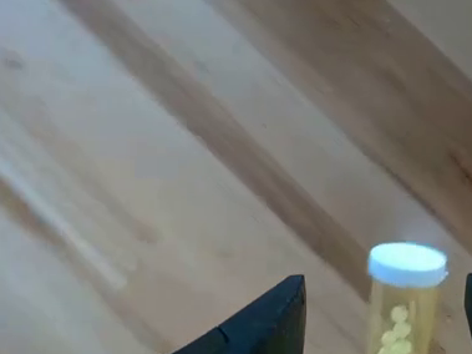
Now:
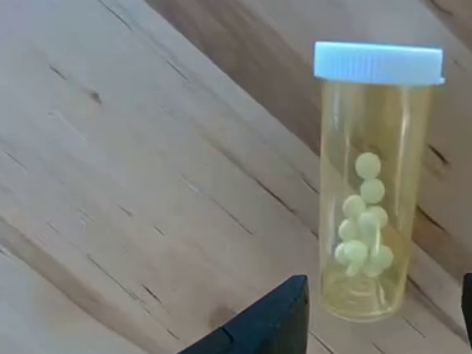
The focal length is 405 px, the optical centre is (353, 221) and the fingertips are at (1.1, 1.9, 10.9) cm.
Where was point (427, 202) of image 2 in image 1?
[440, 339]
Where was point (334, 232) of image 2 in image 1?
out of view
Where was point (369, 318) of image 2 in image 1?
out of view
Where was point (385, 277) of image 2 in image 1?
out of view
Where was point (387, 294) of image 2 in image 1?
out of view
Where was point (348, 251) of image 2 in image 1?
out of view
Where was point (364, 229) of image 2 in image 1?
out of view
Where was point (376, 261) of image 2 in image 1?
out of view
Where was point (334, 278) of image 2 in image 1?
out of view
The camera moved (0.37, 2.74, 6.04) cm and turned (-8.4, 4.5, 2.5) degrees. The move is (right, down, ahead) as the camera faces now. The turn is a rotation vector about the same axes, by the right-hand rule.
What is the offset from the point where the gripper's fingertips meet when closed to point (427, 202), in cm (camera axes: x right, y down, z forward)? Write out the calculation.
Same point in image 1: (440, 339)
Lens distortion: small
With the camera's turn undone = (440, 339) rotated by (8.4, -4.5, -2.5) degrees = (409, 273)
Shift in y = 273 − 202 = 71 px
Pixels from centre = 273 − 221 = 52 px
Depth = (focal length × move down − pixels from centre × move ahead) ÷ shift = (405 × 2.74 − 52 × 6.04) ÷ 71 = (1109.7 − 314.08) ÷ 71 = 795.62 ÷ 71 = 11.2 cm
Right of the camera = (x − centre x) × depth ÷ focal length = (427 − 353) × 11.2 ÷ 405 = 2.0 cm
Down from the camera = (y − centre y) × depth ÷ focal length = (202 − 221) × 11.2 ÷ 405 = -0.5 cm
Offset = (right, down, depth) − fingertips = (2.0, -0.5, 11.2) − (1.1, 1.9, 10.9) = (0.9, -2.4, 0.3) cm
Between the fingers? no
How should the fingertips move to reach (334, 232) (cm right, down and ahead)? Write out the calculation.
Same point in image 1: out of view, so can't triangulate
Depth ≈ 11.0 cm
Right of the camera = (x − centre x) × depth ÷ focal length = (334 − 353) × 11.0 ÷ 405 = -0.5 cm
Down from the camera = (y − centre y) × depth ÷ focal length = (232 − 221) × 11.0 ÷ 405 = 0.3 cm
Offset = (right, down, depth) − fingertips = (-0.5, 0.3, 11.0) − (1.1, 1.9, 10.9) = (-1.6, -1.6, 0.1) cm
Between the fingers? maybe
